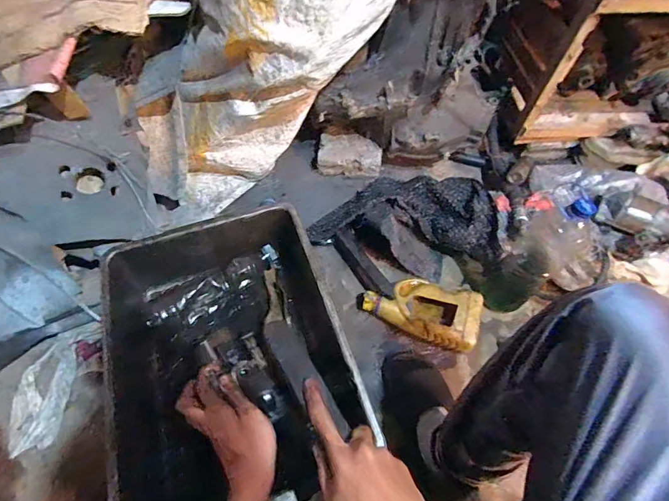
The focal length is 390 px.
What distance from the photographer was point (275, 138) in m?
0.889

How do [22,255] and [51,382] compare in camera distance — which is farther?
[51,382]

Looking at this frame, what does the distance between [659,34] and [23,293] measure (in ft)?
4.590

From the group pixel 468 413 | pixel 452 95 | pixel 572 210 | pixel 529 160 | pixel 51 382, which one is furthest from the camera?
pixel 529 160

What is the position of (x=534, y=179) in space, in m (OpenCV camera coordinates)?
(0.468, -0.172, 0.957)

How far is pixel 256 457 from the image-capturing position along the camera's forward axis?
15.87 inches

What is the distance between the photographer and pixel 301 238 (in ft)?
1.961

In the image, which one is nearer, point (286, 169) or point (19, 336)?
point (19, 336)

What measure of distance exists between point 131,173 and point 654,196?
41.19 inches

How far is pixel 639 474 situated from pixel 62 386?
33.99 inches

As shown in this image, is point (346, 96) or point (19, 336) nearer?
point (19, 336)

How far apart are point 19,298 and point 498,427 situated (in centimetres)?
80.0

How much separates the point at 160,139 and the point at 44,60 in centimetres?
28.0

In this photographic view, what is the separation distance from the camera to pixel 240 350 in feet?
1.603

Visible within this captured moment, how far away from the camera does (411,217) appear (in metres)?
0.869

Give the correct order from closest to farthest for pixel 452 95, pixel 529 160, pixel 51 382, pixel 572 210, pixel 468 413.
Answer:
pixel 468 413, pixel 572 210, pixel 51 382, pixel 452 95, pixel 529 160

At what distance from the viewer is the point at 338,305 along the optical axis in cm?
87.5

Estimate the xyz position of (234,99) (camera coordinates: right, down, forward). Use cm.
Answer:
(-19.5, -29.4, 72.8)

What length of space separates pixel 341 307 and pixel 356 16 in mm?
565

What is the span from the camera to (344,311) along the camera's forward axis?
869 millimetres

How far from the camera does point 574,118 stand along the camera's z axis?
1063 mm

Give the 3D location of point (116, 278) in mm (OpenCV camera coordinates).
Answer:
(-341, 44, 590)

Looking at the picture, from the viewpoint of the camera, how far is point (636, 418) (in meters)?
0.371
